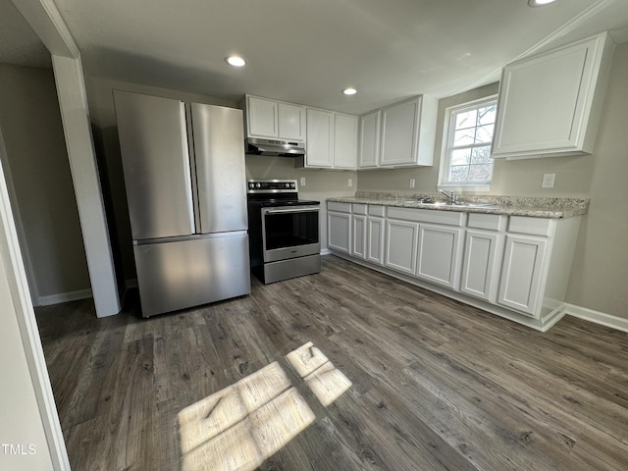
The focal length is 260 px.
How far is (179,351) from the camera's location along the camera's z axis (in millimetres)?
1783

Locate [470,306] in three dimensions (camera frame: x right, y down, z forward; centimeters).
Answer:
(148, 67, 242)

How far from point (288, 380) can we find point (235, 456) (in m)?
0.48

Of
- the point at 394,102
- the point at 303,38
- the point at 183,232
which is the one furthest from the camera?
the point at 394,102

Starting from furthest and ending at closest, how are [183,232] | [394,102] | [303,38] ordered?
[394,102], [183,232], [303,38]

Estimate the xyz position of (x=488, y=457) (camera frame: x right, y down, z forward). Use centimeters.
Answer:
(74, 94, 109)

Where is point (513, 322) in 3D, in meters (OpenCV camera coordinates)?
(1.67, 0.73, 2.15)

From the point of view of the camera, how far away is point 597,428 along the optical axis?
1.23 metres

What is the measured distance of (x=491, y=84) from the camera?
8.54 feet

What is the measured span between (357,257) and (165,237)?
2.42 m

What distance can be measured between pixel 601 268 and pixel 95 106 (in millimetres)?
4768

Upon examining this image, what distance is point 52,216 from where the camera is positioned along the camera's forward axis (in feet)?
8.07

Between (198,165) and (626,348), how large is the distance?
3.51m

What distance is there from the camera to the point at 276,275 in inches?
119

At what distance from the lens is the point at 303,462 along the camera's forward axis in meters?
1.08

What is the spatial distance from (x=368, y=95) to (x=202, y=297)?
9.36 feet

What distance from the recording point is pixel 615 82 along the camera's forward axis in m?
1.92

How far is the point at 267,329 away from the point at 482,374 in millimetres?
1493

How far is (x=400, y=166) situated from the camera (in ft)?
11.0

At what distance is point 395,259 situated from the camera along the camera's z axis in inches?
120

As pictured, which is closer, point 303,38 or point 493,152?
point 303,38

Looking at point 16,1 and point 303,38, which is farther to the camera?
point 303,38
